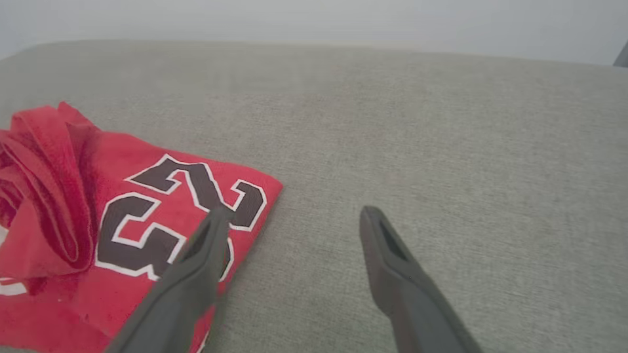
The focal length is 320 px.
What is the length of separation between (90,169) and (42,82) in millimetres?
339

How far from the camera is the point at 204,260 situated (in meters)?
0.08

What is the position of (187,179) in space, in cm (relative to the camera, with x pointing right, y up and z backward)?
(-8.1, -0.2, -20.2)

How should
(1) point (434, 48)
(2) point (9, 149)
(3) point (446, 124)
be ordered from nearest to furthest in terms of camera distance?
1. (2) point (9, 149)
2. (3) point (446, 124)
3. (1) point (434, 48)

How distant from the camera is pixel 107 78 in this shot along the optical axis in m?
0.38

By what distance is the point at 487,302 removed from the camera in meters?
0.19

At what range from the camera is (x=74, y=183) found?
174 millimetres

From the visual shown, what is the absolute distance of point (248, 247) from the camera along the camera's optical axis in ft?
0.66

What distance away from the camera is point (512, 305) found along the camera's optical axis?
18.8cm

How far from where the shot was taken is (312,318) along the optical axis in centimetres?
19.2

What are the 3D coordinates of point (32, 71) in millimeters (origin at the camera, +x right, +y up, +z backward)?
(-424, 158, -439)

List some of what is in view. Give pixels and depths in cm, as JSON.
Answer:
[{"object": "garment", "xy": [85, 227], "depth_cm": 16.9}]

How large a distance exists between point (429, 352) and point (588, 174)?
244mm

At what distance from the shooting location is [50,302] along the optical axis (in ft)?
0.64

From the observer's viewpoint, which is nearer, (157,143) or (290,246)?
(290,246)

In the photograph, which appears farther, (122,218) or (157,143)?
(157,143)

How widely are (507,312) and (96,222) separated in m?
0.23
